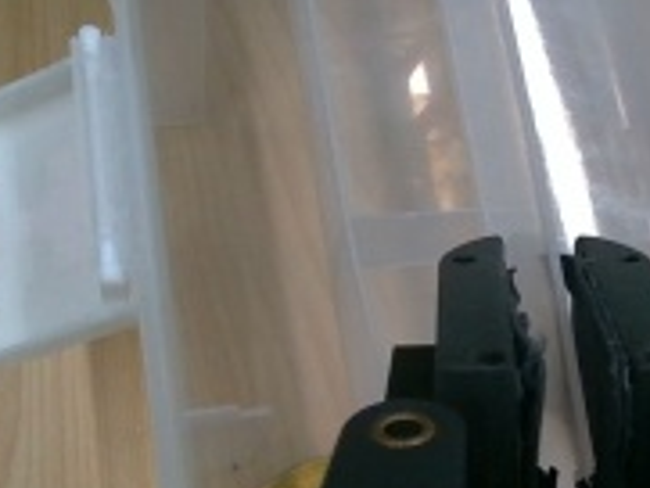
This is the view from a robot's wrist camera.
Give the depth of the spot at pixel <278, 479> relative to the camera.
Answer: About 24.3 centimeters from the camera.
Verify: the spot at pixel <12, 55> has smaller depth from the camera than the white latch at pixel <30, 224>.
Answer: No
I'd like to know how much farther the spot at pixel <127, 84> is than the spot at pixel <414, 425> from where the camera is.
Answer: Close to 11.0 centimeters.
Depth-wise, the spot at pixel <70, 471> or the spot at pixel <48, 77>: which comes first?
Answer: Should be the spot at pixel <48, 77>.
How far off is the spot at pixel <166, 357> from whoever took this picture?
Answer: The depth is 16.7 centimeters.
